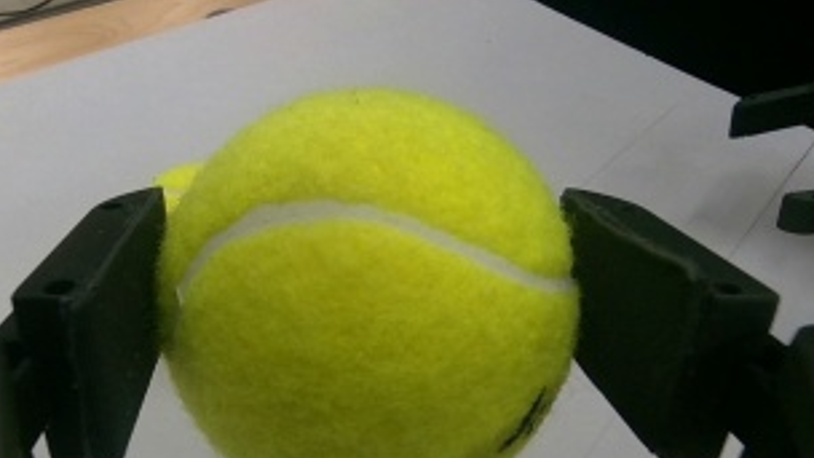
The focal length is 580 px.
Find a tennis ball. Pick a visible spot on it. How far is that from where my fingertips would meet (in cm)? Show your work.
Where the fingertips would meet: at (349, 253), depth ≈ 10.8 cm
Tennis ball: at (368, 290), depth ≈ 7.8 cm
Forward = object depth − fingertip depth = 7.8 − 10.8 = -3.0 cm
Right of the fingertips ≈ 0.1 cm
Down from the fingertips ≈ 0.6 cm
Total distance = √(forward² + right² + down²) = √((-3.0)² + 0.1² + 0.6²) = 3.1 cm
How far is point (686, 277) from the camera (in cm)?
7.8
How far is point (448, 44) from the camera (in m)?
0.478
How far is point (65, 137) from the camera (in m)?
0.343
